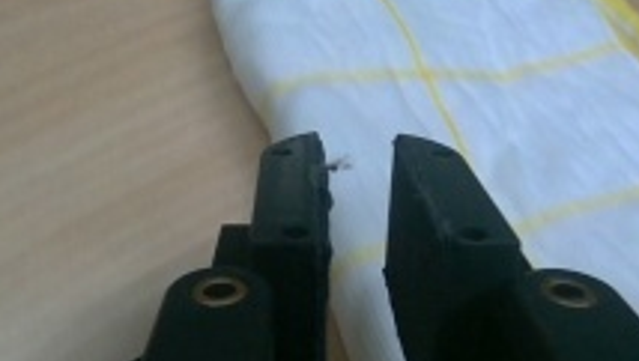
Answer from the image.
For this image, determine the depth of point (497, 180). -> Measured from the camera, point (497, 180) is 6.6 inches away.
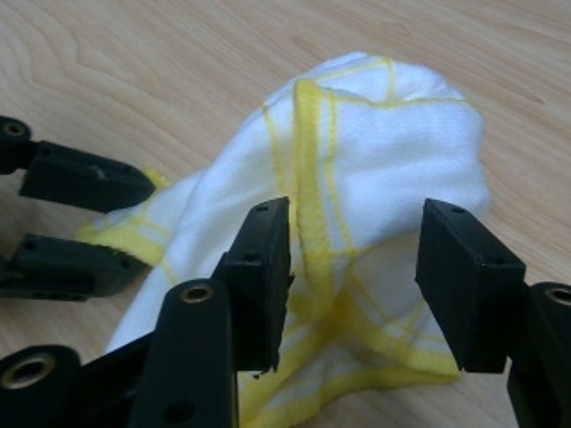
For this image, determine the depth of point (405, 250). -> Measured from the camera, point (405, 250) is 4.1 inches away.
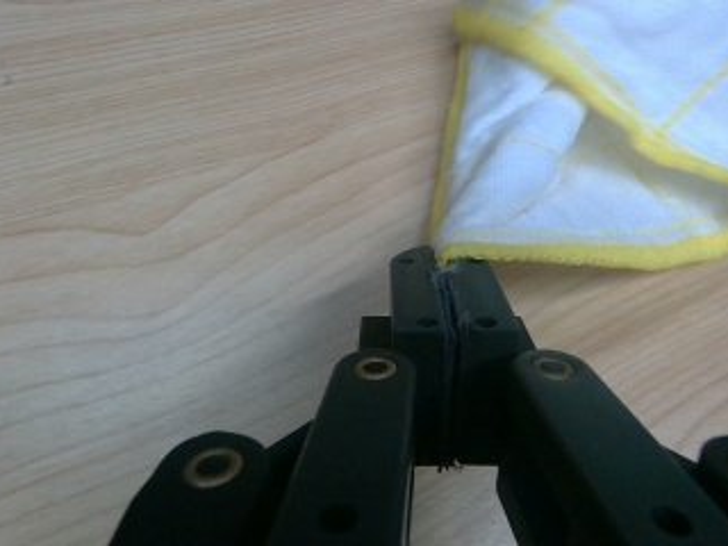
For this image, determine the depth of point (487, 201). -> Measured from the camera, point (487, 201) is 4.7 inches away.
